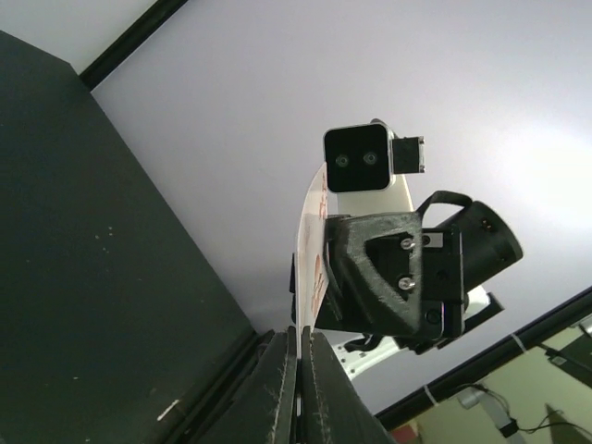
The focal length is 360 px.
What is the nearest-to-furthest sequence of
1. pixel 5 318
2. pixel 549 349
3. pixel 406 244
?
1. pixel 406 244
2. pixel 5 318
3. pixel 549 349

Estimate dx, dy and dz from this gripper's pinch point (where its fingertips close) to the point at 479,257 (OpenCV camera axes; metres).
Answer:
(0.131, -0.009, 0.165)

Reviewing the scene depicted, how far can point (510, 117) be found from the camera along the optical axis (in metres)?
0.719

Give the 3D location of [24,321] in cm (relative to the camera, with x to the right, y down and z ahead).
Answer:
(-26.6, 9.4, 35.1)

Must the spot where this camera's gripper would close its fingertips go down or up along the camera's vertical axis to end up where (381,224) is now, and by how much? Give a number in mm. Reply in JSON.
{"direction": "up", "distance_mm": 33}

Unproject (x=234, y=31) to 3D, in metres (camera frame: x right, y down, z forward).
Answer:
(-0.138, -0.426, 0.799)

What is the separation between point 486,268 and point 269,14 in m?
0.741

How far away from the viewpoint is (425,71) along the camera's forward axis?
29.09 inches

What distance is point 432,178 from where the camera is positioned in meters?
0.746

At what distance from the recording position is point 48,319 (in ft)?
1.225

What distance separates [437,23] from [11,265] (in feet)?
2.688

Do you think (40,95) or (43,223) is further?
(40,95)

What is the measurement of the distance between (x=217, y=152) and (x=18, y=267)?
1.632ft

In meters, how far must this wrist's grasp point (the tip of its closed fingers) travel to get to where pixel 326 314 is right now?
0.093

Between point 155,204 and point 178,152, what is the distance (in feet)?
0.548

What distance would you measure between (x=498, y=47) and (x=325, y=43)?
0.347 meters

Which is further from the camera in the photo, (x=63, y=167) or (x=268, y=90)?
(x=268, y=90)

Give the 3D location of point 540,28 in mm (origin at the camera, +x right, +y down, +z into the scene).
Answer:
(479, -386, 707)

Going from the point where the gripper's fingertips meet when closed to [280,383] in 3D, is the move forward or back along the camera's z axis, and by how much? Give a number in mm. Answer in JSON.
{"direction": "back", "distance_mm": 31}

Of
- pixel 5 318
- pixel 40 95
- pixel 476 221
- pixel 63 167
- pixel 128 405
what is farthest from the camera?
pixel 40 95

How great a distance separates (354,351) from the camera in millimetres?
490

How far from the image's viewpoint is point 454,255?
20.6 cm

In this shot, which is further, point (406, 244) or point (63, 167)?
point (63, 167)

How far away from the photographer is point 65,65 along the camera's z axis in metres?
0.777

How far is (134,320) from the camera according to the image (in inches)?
18.76

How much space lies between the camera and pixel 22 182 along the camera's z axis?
462mm

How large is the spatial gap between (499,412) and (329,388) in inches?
32.61
